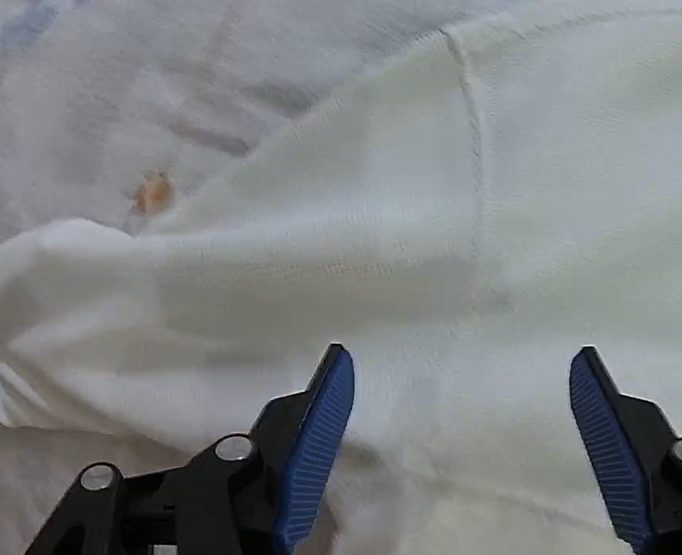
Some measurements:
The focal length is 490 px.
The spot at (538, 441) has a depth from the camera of 19 centimeters.
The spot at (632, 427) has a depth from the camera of 8 centimeters.
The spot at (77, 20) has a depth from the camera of 35 centimeters.
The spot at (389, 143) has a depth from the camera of 23 centimeters.
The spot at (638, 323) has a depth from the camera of 19 centimeters.
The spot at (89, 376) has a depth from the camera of 27 centimeters.
